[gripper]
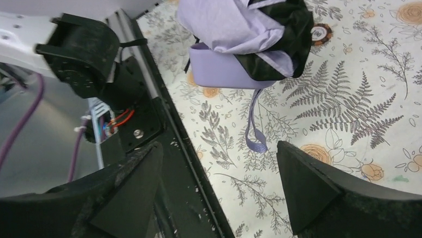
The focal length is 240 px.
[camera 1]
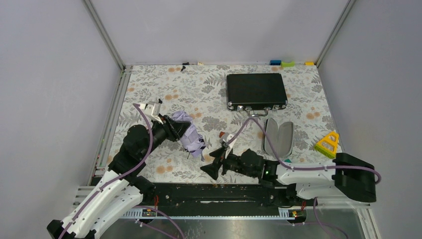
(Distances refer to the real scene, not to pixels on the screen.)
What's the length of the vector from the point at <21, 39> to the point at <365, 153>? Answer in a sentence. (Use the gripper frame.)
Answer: As the crow flies, the point at <21, 39> to the point at <365, 153> is 40.2 centimetres.
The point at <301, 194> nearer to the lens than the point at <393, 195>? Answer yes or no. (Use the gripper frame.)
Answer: No.
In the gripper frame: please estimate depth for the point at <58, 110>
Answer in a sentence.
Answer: The estimated depth of the point at <58, 110> from the camera is 48.5 centimetres.
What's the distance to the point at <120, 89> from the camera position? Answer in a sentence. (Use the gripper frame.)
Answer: From where the picture was taken, the point at <120, 89> is about 35.6 centimetres away.
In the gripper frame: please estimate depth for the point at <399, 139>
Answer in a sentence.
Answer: From where the picture was taken, the point at <399, 139> is about 23.0 centimetres away.
